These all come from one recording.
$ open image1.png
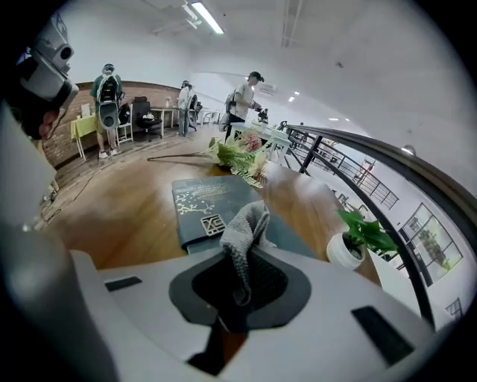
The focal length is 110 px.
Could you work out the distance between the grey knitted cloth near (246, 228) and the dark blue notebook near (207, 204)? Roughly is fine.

8 centimetres

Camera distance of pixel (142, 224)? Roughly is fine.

11 centimetres

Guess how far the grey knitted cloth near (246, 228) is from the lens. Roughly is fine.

11 centimetres

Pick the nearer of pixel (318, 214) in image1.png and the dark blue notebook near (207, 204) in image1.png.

the dark blue notebook near (207, 204) in image1.png

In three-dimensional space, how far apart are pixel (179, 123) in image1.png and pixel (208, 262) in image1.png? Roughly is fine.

369 centimetres

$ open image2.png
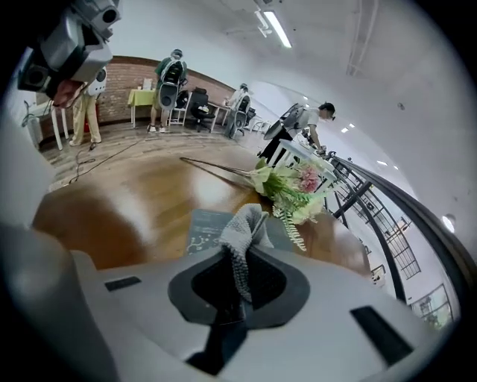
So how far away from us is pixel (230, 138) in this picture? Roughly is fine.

310 centimetres

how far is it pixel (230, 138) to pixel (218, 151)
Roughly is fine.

312 centimetres

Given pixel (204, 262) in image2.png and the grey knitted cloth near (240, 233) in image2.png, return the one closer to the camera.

pixel (204, 262) in image2.png

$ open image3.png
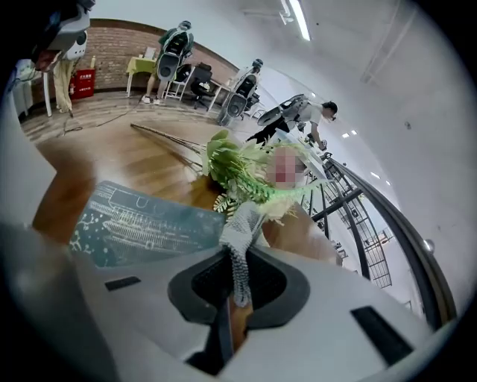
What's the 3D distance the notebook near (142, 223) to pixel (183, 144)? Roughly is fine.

14 centimetres

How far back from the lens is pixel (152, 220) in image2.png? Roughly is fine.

11 centimetres

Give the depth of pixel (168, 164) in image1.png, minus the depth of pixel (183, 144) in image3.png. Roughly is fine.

8 centimetres

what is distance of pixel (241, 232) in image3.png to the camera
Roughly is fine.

10 centimetres

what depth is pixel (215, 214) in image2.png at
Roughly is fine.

14 centimetres

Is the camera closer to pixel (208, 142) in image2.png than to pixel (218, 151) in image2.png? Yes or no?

no

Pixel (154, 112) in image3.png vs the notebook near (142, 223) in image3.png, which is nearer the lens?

the notebook near (142, 223) in image3.png

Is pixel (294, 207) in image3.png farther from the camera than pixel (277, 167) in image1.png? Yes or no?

no

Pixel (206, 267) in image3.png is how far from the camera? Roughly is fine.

6 centimetres

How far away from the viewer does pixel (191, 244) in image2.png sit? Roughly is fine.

10 centimetres

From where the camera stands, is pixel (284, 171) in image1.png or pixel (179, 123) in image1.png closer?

pixel (284, 171) in image1.png

